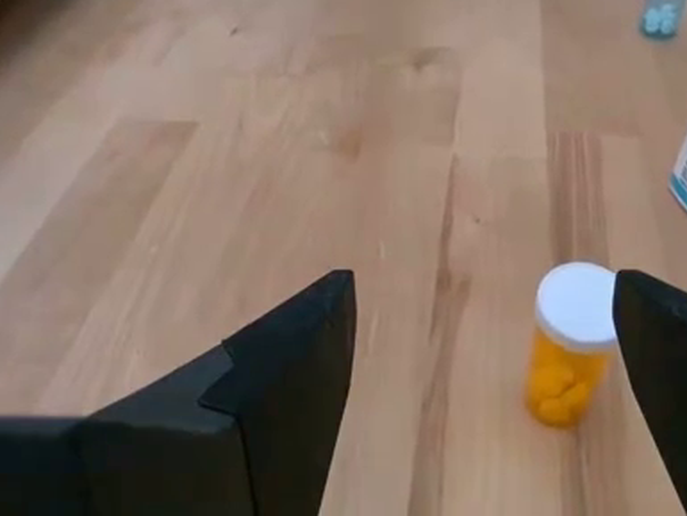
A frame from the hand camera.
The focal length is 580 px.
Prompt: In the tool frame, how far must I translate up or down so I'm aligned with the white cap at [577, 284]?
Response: down 2.1 cm

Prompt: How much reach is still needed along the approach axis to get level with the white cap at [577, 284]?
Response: ~4.7 cm

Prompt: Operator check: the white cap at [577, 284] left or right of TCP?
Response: right

